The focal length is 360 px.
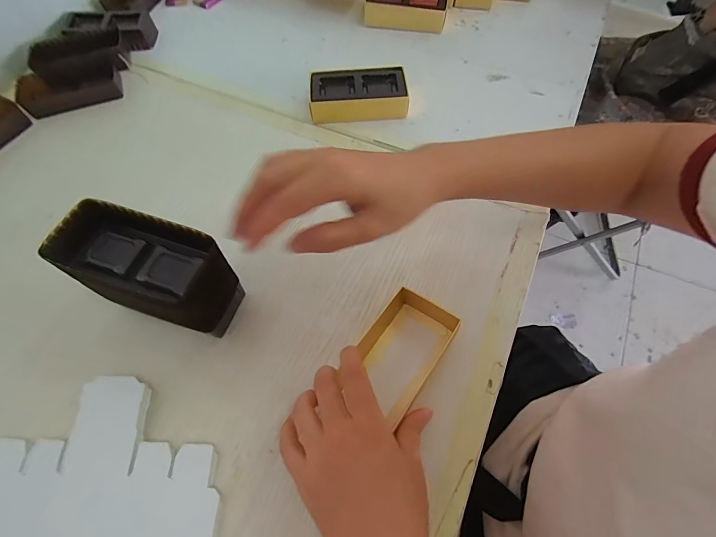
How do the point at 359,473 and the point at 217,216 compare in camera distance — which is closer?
the point at 359,473

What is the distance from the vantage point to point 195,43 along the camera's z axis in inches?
20.25

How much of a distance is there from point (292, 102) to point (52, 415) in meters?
0.41

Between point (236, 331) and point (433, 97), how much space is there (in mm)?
356

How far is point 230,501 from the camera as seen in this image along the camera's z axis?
263 mm

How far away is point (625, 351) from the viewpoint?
102.2 cm

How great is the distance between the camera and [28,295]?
341 mm

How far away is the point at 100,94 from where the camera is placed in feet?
1.52

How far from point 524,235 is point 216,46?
0.49 m

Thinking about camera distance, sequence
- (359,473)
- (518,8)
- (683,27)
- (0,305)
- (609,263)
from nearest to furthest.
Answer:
(359,473) < (0,305) < (518,8) < (683,27) < (609,263)

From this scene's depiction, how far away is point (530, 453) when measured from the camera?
35.5 centimetres

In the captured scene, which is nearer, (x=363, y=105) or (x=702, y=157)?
(x=702, y=157)

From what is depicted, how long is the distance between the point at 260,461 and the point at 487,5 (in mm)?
657

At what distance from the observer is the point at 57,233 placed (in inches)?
10.23

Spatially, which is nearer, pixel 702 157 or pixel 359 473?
pixel 359 473

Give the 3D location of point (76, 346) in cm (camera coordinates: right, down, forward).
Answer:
(-25.3, 7.0, 32.2)

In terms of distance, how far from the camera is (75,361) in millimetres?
316

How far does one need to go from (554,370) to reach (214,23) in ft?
2.21

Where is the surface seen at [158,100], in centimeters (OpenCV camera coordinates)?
(-26.0, -22.0, 46.7)

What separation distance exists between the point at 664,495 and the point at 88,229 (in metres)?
0.41

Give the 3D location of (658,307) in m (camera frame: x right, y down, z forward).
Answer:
(0.889, 0.117, 1.060)

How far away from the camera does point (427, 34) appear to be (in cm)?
51.0

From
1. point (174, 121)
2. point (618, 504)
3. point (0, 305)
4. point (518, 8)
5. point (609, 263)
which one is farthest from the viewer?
point (609, 263)
